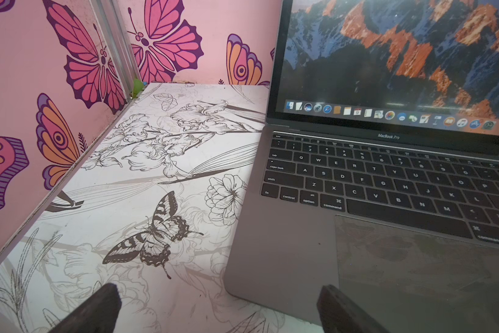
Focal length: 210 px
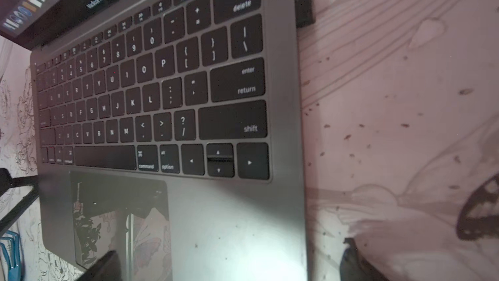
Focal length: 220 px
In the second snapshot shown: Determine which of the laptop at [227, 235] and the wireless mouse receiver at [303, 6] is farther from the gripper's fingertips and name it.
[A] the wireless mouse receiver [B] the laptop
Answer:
[A] the wireless mouse receiver
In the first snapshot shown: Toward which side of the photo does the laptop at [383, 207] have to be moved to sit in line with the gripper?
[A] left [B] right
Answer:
[A] left
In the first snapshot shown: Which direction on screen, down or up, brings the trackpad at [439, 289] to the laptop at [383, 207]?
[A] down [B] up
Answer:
[B] up
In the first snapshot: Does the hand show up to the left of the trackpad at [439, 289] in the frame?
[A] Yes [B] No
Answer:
[A] Yes
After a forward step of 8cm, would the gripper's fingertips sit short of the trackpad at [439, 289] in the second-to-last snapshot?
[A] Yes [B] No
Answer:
[B] No
